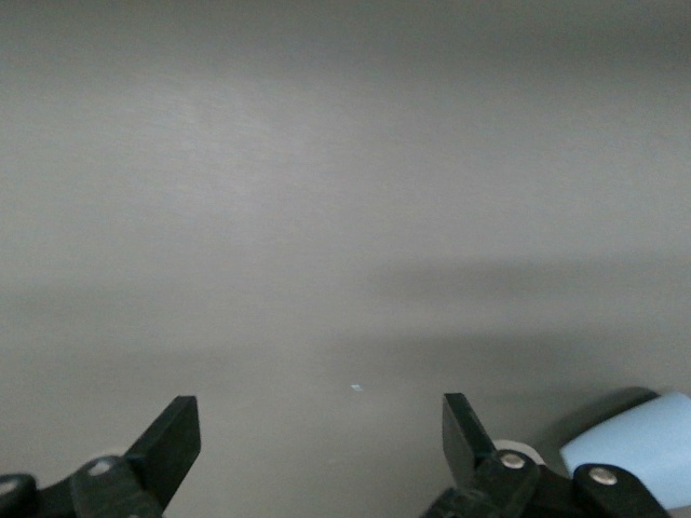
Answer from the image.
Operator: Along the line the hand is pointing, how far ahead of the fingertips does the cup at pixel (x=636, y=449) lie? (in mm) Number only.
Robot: 153
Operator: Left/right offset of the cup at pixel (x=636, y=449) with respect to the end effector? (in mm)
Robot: right: 236
